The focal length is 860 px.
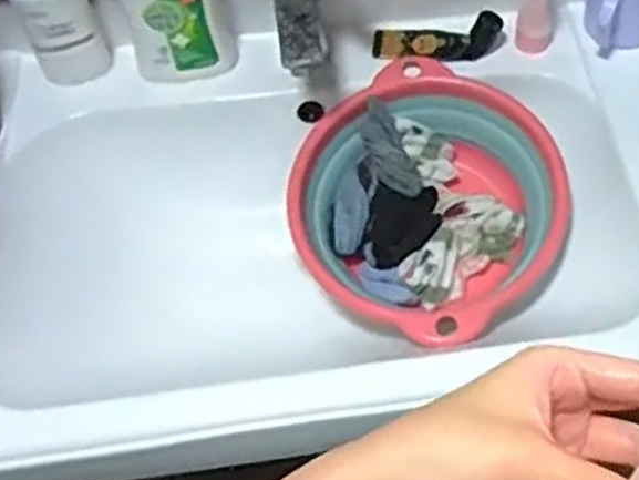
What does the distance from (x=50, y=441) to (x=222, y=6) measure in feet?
1.628

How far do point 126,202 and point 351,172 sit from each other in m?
0.250

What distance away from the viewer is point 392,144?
0.898 metres

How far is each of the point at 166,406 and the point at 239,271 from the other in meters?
0.310

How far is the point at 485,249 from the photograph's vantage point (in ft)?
2.966

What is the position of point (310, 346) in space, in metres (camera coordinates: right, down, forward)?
(-0.006, 0.123, 1.023)

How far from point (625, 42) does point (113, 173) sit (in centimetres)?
56.9

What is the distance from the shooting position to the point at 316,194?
92.0 cm

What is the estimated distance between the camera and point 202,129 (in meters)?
0.968

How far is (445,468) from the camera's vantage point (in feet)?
1.013

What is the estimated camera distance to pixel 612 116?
0.868 meters

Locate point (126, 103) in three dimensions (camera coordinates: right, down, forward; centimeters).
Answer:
(-19.3, -14.1, 93.2)

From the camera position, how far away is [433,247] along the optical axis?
2.917ft

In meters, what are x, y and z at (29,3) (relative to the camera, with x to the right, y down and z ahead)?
(-0.275, -0.230, 0.890)

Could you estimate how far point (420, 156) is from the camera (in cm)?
93.9

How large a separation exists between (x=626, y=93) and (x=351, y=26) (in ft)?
1.035

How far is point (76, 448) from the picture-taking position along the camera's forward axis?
2.301 feet
